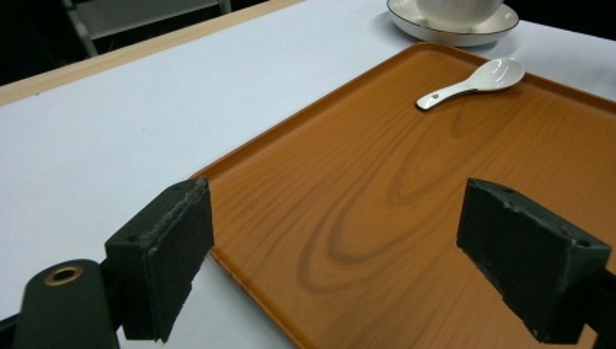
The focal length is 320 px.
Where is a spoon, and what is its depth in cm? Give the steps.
Position in the image: (477, 79)
Edge pixels: (428, 93), (523, 67)
Apparent span = √((523 − 428)² + (93 − 67)²) = 98 px
Real span ≈ 10.9 cm
Depth = focal length × real span / apparent span = 320 × 10.9 / 98 = 35.6 cm
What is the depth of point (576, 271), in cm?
6.4
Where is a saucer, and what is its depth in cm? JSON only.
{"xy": [461, 38], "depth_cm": 39.4}
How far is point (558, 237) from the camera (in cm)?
6.5
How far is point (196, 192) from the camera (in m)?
0.084
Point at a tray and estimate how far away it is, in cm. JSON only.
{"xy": [378, 202], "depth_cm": 23.7}
